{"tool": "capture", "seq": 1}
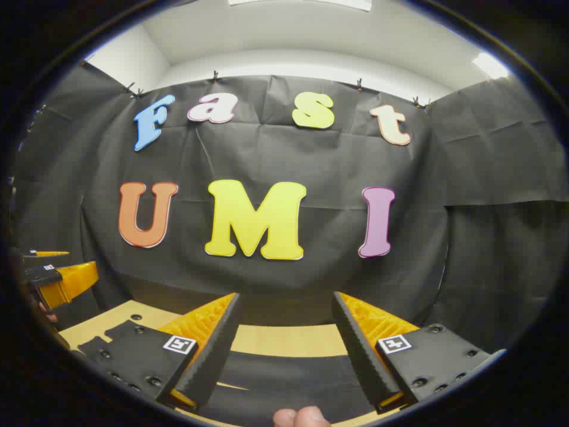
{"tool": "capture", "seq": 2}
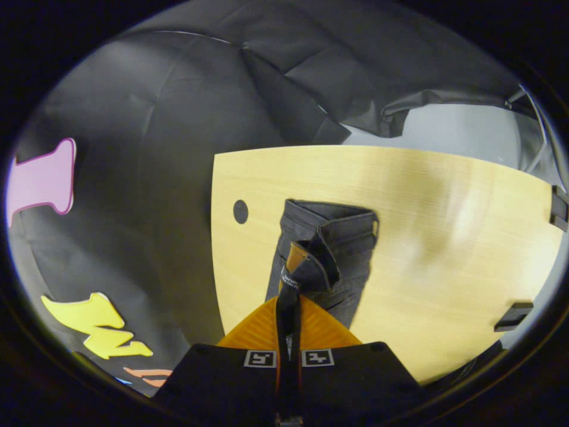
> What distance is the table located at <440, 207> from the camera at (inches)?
7.3
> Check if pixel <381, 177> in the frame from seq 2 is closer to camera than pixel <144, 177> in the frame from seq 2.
Yes.
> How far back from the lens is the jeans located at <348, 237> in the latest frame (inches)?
9.0
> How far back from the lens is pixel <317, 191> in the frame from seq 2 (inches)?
12.1
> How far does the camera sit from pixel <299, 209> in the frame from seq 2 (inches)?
13.0
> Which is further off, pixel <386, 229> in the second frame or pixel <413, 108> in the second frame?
pixel <413, 108> in the second frame
